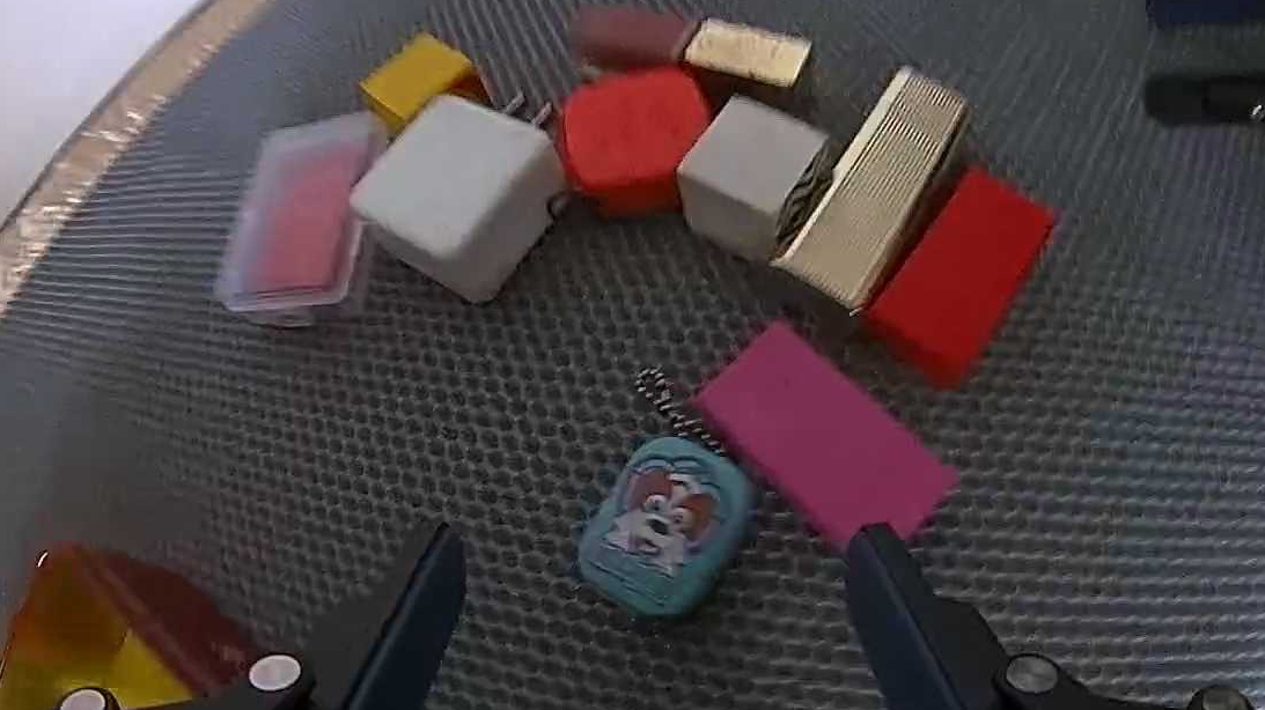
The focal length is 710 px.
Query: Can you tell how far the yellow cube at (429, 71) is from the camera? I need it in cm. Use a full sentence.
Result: Relative to the camera, the yellow cube at (429, 71) sits at a depth of 21.5 centimeters.
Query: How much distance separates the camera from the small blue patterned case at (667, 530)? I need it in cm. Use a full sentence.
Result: The z-distance from the camera to the small blue patterned case at (667, 530) is 16.0 centimeters.
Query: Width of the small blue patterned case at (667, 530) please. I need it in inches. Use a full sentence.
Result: The estimated width of the small blue patterned case at (667, 530) is 1.2 inches.
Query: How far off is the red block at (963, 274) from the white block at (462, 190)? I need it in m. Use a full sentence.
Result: The vector from the white block at (462, 190) to the red block at (963, 274) has a length of 0.141 meters.
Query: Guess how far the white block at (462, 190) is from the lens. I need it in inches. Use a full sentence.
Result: The z-distance from the camera to the white block at (462, 190) is 7.6 inches.
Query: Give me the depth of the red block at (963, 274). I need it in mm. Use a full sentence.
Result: Measured from the camera, the red block at (963, 274) is 179 millimeters away.
